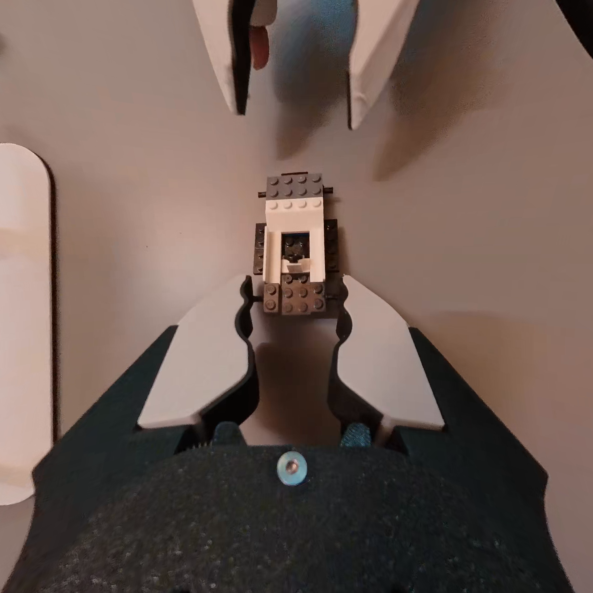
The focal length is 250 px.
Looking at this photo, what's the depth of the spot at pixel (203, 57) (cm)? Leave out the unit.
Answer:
16.2
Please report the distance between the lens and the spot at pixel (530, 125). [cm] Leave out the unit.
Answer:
15.1
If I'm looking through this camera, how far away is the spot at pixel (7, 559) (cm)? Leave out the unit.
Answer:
15.5
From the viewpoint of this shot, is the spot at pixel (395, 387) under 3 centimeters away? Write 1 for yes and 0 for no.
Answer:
0
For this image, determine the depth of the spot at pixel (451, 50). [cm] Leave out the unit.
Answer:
15.5
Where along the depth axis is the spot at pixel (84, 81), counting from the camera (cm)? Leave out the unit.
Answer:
16.5
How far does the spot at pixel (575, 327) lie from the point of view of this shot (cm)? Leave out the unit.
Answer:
14.6
